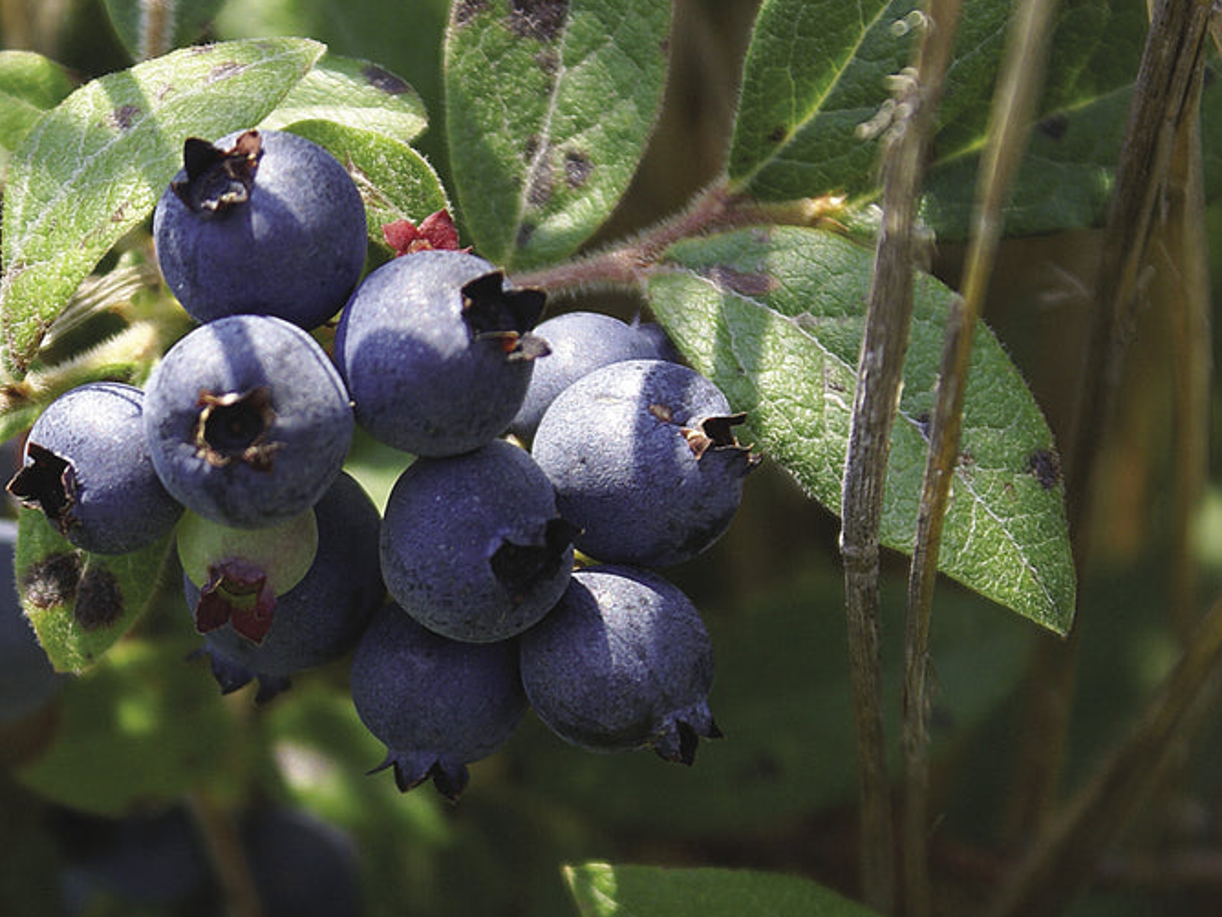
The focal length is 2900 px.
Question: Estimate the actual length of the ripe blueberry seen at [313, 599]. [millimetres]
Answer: about 10mm

